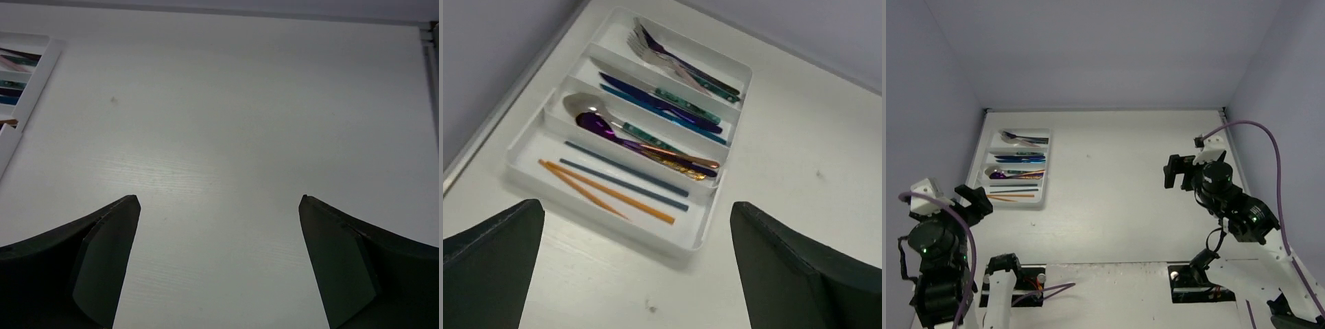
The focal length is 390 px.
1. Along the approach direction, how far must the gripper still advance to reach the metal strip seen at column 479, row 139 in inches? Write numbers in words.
eleven inches
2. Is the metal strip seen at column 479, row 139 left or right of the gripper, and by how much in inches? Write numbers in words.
nine inches to the left
